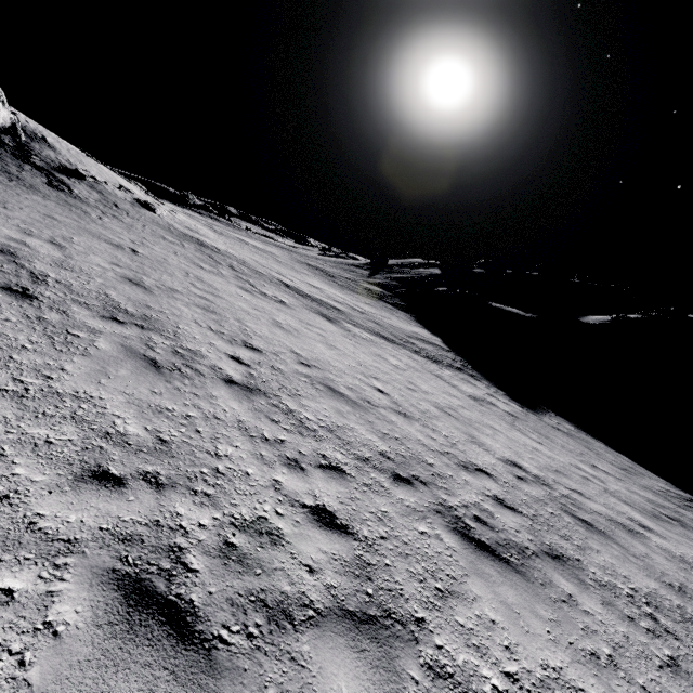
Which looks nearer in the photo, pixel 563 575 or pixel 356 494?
pixel 356 494

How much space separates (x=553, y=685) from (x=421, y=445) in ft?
13.9

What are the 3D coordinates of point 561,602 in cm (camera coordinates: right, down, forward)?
(284, 338, 457)

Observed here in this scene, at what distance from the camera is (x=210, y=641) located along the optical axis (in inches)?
95.0

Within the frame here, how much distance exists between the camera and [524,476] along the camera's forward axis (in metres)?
8.42

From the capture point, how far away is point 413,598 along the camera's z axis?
3557 mm

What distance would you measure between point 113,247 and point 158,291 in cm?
375

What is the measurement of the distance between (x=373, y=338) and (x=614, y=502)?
11022 mm

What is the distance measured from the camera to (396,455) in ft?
21.1

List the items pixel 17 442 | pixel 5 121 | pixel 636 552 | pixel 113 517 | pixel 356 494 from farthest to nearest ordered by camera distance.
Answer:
pixel 5 121 > pixel 636 552 > pixel 356 494 > pixel 17 442 > pixel 113 517

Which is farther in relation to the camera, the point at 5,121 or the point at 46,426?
the point at 5,121

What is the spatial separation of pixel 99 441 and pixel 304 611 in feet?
8.67

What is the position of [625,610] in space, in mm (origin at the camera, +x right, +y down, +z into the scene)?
(4077, 3855, 5066)

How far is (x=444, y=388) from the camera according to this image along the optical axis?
13828mm

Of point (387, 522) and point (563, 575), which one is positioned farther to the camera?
point (563, 575)

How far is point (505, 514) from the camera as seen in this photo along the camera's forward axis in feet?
20.2

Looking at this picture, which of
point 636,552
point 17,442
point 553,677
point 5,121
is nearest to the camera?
point 17,442

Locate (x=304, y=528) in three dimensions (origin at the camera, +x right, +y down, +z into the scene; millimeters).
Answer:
(-453, 1984, 3768)

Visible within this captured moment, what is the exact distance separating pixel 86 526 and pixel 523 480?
846cm

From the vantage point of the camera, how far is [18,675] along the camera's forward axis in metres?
1.88

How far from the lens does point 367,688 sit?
2.59 meters

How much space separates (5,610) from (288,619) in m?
1.84

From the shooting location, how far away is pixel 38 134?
20953 mm
